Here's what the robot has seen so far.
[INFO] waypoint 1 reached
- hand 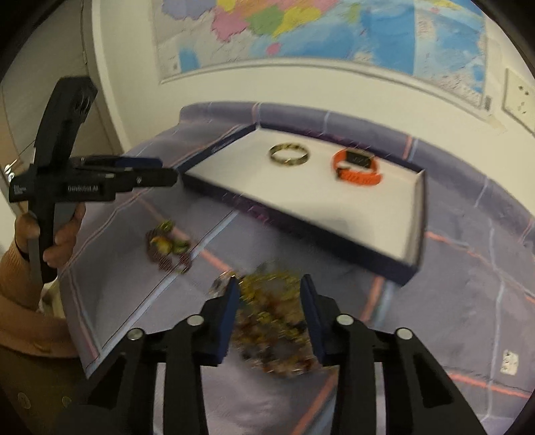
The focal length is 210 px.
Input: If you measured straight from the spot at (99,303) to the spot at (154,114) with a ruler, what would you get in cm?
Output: 87.6 cm
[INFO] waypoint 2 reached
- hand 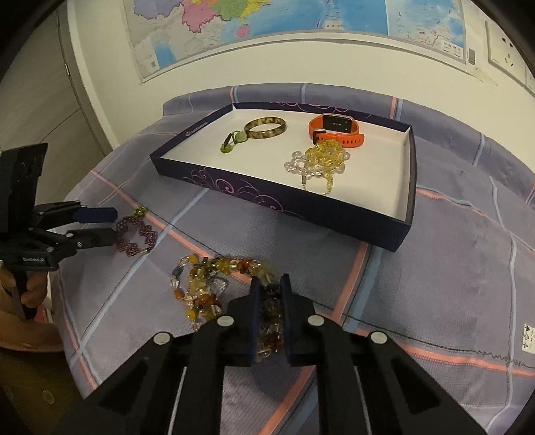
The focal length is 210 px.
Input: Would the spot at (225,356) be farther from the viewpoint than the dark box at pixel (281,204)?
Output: Nope
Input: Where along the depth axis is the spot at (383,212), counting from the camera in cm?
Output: 15.2 cm
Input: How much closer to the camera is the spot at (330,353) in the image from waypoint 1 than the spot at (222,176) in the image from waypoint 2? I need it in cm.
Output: 11.1 cm
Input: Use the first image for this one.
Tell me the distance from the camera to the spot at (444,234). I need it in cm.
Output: 17.9 cm
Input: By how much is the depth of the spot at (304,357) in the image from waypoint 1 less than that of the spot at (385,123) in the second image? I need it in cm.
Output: 9.0 cm
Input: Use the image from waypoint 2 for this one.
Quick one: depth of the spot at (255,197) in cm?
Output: 17.2 cm
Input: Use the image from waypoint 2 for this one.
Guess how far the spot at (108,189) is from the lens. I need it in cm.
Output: 26.2 cm
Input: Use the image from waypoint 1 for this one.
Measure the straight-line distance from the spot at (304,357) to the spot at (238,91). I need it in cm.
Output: 54.3 cm
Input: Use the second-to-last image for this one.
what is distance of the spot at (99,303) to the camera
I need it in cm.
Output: 15.4 cm
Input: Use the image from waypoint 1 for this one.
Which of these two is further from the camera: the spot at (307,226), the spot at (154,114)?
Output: The spot at (154,114)
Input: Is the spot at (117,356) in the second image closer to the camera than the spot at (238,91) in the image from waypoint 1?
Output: Yep
